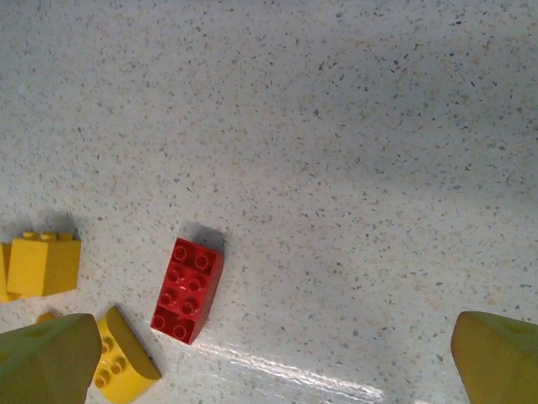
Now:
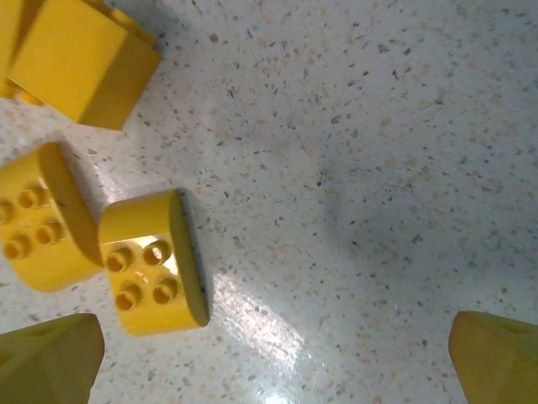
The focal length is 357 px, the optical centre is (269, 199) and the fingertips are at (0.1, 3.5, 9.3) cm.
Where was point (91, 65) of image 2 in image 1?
[38, 267]
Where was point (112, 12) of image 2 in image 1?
[41, 237]
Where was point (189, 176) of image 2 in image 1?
[117, 295]
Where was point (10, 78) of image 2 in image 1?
[8, 290]
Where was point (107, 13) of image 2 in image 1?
[39, 239]
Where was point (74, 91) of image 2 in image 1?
[36, 282]
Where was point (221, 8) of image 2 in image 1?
[97, 202]
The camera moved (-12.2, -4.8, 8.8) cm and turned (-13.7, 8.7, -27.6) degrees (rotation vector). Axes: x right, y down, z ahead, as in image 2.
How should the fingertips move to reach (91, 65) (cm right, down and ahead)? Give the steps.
Match in image 1: (38, 267)
Lens distortion: small
Without the rotation = (38, 267) rotated by (13.7, -8.7, 27.6) degrees = (-37, 41)
Disparity in x = -37 − 91 = -128 px
Pixels from centre = -37 − 269 = -306 px
Depth = (focal length × move right − pixels from centre × move ahead) / disparity = (357 × (-12.2) − (-306) × 8.8) / (-128) = (-4355.4 − (-2692.8)) / (-128) = -1662.6 / (-128) = 13.0 cm
Right of the camera = (x − centre x) × depth / focal length = (91 − 269) × 13.0 / 357 = -6.5 cm
Down from the camera = (y − centre y) × depth / focal length = (65 − 199) × 13.0 / 357 = -4.9 cm
Offset = (right, down, depth) − fingertips = (-6.5, -4.9, 13.0) − (0.1, 3.5, 9.3) = (-6.6, -8.4, 3.7) cm
Would closing now pinch that exact spot? no
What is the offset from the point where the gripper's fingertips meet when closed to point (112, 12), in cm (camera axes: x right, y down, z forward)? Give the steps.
Match in image 1: (41, 237)
Lens distortion: small
Without the rotation = (41, 237) rotated by (13.7, -8.7, 27.6) degrees = (-23, 10)
Disparity in x = -23 − 112 = -135 px
Pixels from centre = -23 − 269 = -292 px
Depth = (focal length × move right − pixels from centre × move ahead) / disparity = (357 × (-12.2) − (-292) × 8.8) / (-135) = (-4355.4 − (-2569.6)) / (-135) = -1785.8 / (-135) = 13.2 cm
Right of the camera = (x − centre x) × depth / focal length = (112 − 269) × 13.2 / 357 = -5.8 cm
Down from the camera = (y − centre y) × depth / focal length = (12 − 199) × 13.2 / 357 = -6.9 cm
Offset = (right, down, depth) − fingertips = (-5.8, -6.9, 13.2) − (0.1, 3.5, 9.3) = (-5.9, -10.4, 3.9) cm
Would closing now pinch that exact spot? no
